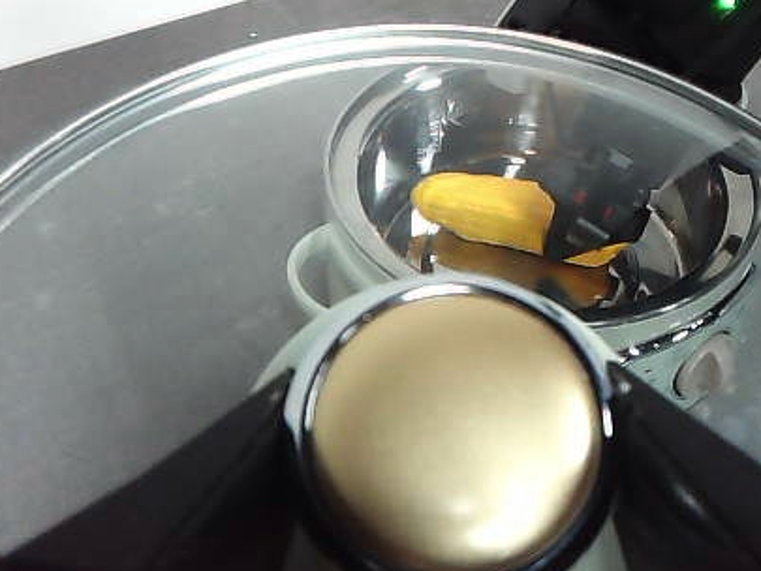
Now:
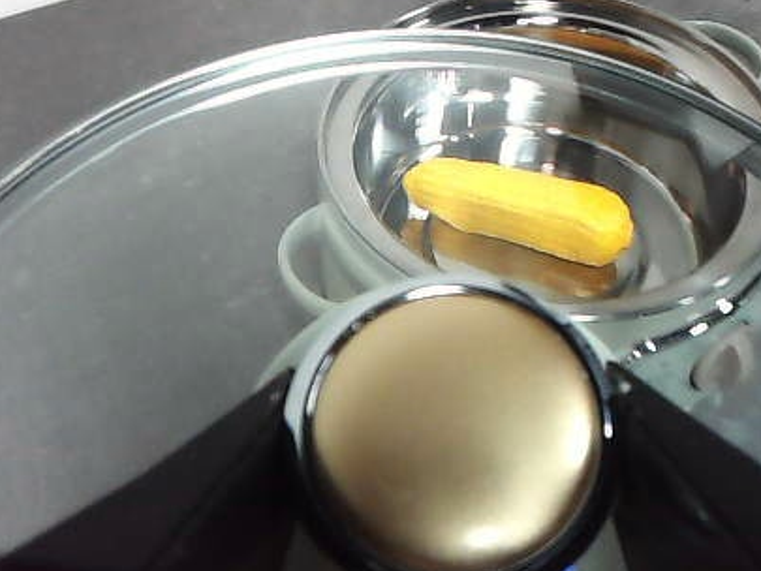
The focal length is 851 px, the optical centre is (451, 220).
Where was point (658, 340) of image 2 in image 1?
[643, 346]
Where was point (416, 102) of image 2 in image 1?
[419, 132]
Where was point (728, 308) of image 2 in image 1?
[708, 318]
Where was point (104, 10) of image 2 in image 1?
[124, 53]
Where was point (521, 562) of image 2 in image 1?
moved
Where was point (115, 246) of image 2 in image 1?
[131, 271]
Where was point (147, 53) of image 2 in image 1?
hidden
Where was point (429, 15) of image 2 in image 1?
hidden
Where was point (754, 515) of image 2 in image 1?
on the gripper
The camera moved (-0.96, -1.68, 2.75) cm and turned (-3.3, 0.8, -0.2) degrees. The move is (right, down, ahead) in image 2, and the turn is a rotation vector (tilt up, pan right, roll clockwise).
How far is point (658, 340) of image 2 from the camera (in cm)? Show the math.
Same point in image 1: (643, 346)
Lens distortion: small
Corrected for the turn = (643, 346) rotated by (3.3, -0.8, 0.2) degrees = (629, 297)
Shift in y = 297 − 340 = -43 px
Pixels from centre = 297 − 220 = 77 px
Depth = (focal length × move down − pixels from centre × move ahead) ÷ shift = (851 × (-1.68) − 77 × 2.75) ÷ (-43) = (-1429.68 − 211.75) ÷ (-43) = -1641.43 ÷ (-43) = 38.2 cm
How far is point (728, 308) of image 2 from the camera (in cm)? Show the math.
Same point in image 1: (708, 318)
Lens distortion: small
Corrected for the turn = (708, 318) rotated by (3.3, -0.8, 0.2) degrees = (694, 269)
Shift in y = 269 − 308 = -39 px
Pixels from centre = 269 − 220 = 49 px
Depth = (focal length × move down − pixels from centre × move ahead) ÷ shift = (851 × (-1.68) − 49 × 2.75) ÷ (-39) = (-1429.68 − 134.75) ÷ (-39) = -1564.43 ÷ (-39) = 40.1 cm
